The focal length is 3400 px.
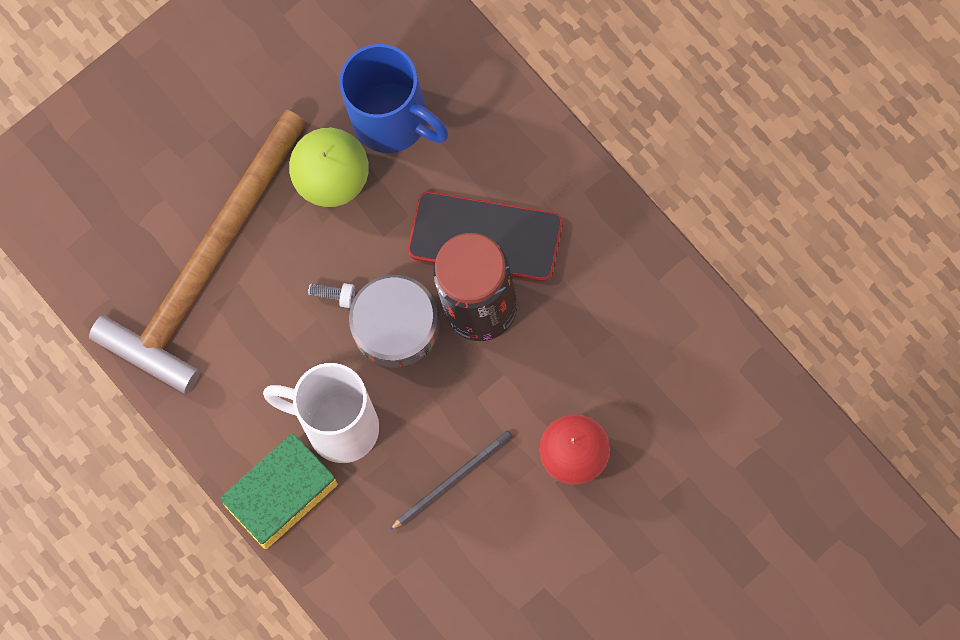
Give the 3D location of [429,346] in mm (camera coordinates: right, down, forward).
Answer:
(-48, 25, 3252)

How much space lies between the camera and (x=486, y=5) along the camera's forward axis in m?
4.131

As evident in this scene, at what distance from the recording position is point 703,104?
160.51 inches

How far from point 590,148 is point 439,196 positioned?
0.507 feet

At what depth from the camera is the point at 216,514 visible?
13.079 ft

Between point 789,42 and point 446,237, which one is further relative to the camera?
point 789,42

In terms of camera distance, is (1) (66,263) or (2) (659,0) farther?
(2) (659,0)

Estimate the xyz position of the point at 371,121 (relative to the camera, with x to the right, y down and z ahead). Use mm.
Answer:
(-103, -189, 3236)

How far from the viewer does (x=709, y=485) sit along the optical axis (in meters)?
3.215

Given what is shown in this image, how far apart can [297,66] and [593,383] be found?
0.437 m

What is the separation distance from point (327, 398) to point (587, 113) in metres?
0.931

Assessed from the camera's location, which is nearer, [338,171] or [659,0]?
[338,171]

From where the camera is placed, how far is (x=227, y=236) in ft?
10.804

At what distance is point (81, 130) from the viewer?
3356 mm

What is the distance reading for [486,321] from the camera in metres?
3.200

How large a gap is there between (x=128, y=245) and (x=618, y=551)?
568mm

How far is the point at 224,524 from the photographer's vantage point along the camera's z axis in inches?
156.80

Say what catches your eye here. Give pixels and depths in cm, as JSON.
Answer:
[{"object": "pencil", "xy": [452, 479], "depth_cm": 322.6}, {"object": "can", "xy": [394, 321], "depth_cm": 324.4}]
